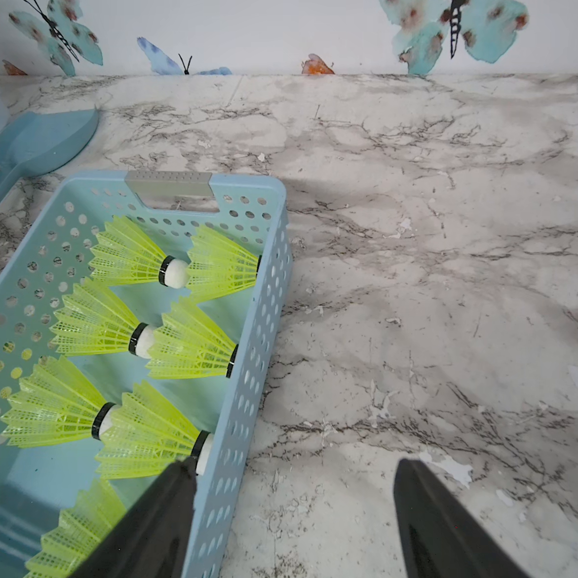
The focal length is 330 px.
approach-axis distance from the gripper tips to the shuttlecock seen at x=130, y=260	8 in.
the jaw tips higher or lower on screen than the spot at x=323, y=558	Higher.
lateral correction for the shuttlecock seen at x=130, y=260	Left 5 in.
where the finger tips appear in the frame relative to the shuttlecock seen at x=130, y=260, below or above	Below.
